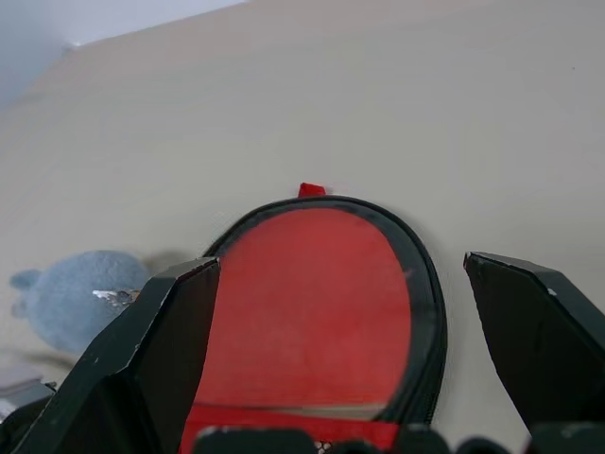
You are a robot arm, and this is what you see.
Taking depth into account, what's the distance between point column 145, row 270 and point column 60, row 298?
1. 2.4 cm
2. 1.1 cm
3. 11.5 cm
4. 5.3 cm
4.
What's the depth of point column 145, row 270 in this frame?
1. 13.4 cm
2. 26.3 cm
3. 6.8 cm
2.
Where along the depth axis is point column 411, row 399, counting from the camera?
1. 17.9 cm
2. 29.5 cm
1.
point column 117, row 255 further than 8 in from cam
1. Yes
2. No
1.
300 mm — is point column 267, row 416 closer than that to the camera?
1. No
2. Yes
2.
